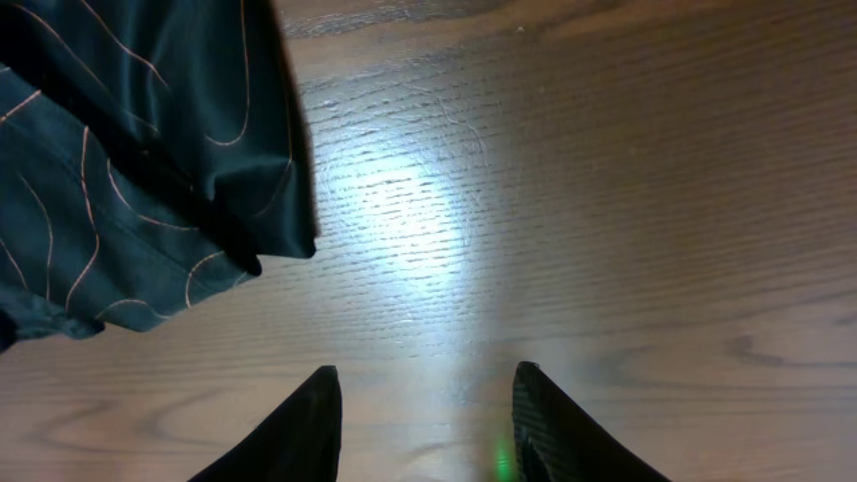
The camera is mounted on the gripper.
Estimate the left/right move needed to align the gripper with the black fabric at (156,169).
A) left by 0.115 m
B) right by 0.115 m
A
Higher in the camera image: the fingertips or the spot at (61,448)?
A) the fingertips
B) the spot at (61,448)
A
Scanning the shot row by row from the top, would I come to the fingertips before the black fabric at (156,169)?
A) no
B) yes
A
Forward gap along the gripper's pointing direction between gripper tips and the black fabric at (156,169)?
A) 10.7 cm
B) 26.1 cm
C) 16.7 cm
A
